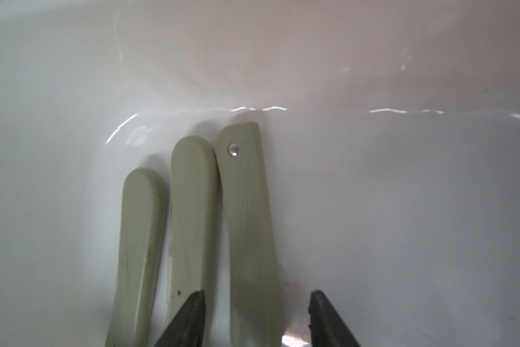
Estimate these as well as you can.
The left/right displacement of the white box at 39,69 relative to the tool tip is 7.8 centimeters left.
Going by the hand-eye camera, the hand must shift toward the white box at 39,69 up.
